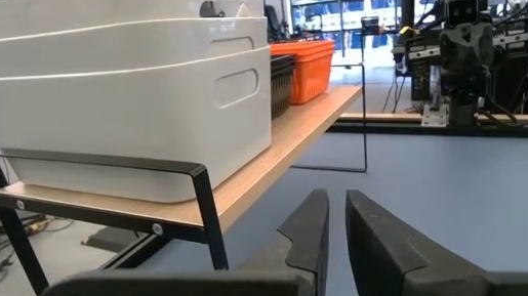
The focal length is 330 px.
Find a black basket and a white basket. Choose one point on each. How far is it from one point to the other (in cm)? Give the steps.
Black basket: at (282, 60), depth ~ 37.4 cm
White basket: at (145, 44), depth ~ 16.3 cm
Difference in the image plane ~ 7.3 cm
Depth difference = 37.4 - 16.3 = 21.1 cm
Distance = sqrt(difference in the image plane**2 + depth difference**2) = sqrt(7.3**2 + 21.1**2) = 22.3 cm
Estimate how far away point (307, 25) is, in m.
3.570
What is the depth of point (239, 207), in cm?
21.2
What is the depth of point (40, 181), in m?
0.233
